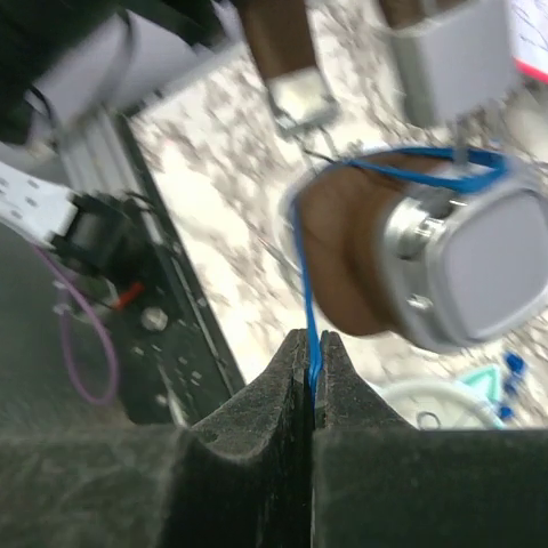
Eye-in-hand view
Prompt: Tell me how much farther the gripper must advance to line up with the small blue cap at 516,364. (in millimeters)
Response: Looks like 180 millimeters.

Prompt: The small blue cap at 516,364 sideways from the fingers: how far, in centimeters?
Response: That's 19.4 centimeters right.

